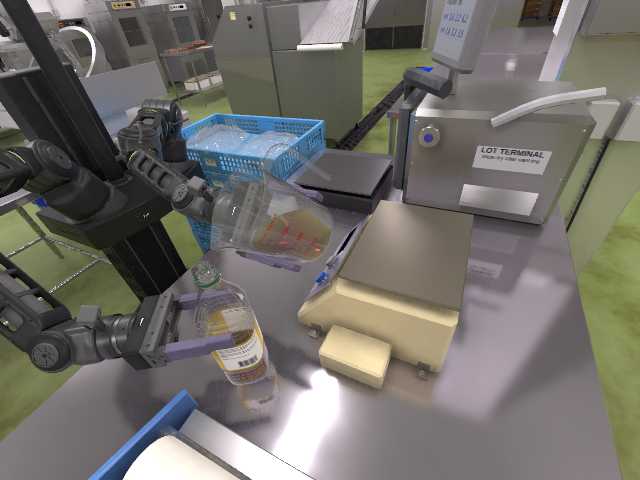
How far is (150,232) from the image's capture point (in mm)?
1260

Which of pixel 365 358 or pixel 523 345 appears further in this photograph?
pixel 523 345

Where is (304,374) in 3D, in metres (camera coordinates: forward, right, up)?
(0.557, -0.029, -0.256)

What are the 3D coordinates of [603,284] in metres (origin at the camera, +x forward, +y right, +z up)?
(1.615, 1.561, -0.245)

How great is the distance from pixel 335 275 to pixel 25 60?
7298 mm

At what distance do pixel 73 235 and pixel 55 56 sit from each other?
19.09 inches

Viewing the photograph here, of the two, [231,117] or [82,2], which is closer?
[231,117]

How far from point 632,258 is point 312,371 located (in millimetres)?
2213

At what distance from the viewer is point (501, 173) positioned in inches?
30.42

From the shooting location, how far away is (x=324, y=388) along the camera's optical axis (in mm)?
534

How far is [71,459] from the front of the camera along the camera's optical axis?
482 mm

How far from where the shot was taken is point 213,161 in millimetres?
1263

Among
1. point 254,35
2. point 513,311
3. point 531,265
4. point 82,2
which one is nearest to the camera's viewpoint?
point 513,311

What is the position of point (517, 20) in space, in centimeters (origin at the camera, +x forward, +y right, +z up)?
(694.5, 467.5, 519.6)

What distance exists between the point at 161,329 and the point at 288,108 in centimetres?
324.3

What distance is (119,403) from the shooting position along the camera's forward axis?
0.546 metres

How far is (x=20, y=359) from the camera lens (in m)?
1.571

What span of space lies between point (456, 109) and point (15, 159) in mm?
1030

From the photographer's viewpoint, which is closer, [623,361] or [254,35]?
[623,361]

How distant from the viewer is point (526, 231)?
2.670ft

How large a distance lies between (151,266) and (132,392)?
855mm

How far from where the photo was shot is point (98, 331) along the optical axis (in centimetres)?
44.1

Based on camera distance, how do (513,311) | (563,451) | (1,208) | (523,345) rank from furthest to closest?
1. (1,208)
2. (513,311)
3. (523,345)
4. (563,451)
